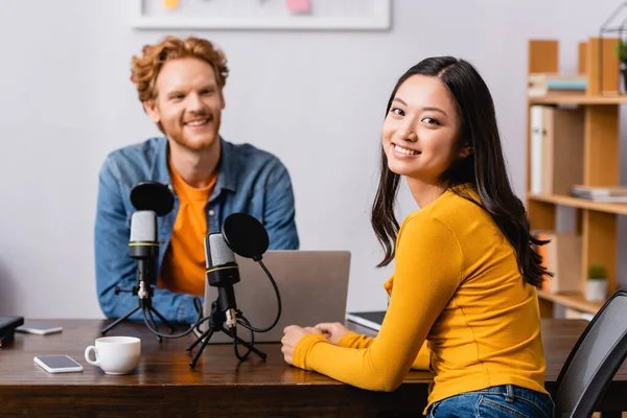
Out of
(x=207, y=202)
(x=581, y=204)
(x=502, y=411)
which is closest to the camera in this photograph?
(x=502, y=411)

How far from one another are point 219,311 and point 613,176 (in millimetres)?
2343

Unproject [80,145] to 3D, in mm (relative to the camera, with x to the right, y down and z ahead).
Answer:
(-964, -262, 3820)

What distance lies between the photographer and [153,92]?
2.73 meters

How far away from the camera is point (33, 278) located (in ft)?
12.6

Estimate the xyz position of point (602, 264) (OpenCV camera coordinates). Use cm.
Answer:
(117, 23, 374)

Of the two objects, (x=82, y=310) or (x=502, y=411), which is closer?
(x=502, y=411)

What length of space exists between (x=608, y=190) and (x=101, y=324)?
2148 millimetres

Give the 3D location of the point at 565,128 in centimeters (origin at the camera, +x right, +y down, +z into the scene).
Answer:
(105, -34, 383)

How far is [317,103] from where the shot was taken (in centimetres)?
389

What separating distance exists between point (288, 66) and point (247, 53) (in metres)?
0.18

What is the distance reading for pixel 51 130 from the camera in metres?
3.80

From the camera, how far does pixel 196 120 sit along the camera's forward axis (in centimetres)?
265

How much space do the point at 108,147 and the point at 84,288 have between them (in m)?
0.61

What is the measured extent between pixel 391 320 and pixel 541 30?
8.87 feet

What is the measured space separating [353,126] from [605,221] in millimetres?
1102

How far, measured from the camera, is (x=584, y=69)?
13.3ft

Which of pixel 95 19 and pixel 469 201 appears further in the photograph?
pixel 95 19

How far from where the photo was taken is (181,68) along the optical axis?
2.67 m

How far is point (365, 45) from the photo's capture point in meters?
3.88

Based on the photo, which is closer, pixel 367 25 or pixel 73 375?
pixel 73 375

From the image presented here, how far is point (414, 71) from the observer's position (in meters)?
1.78

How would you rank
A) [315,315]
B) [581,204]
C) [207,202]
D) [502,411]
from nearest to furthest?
[502,411], [315,315], [207,202], [581,204]
